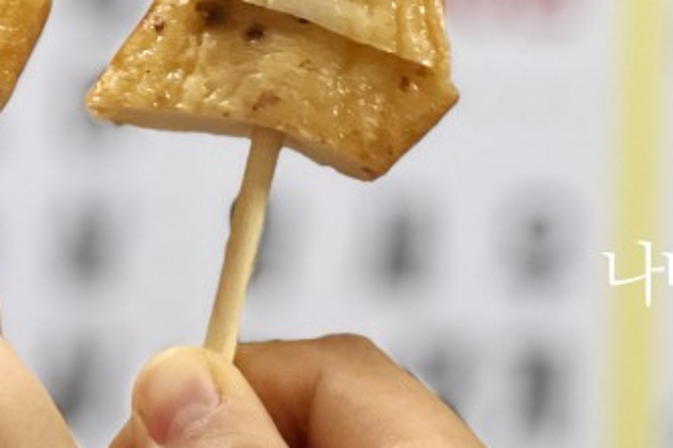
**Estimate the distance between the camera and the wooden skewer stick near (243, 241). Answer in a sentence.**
From the viewpoint of this photo, the wooden skewer stick near (243, 241) is 0.483m away.

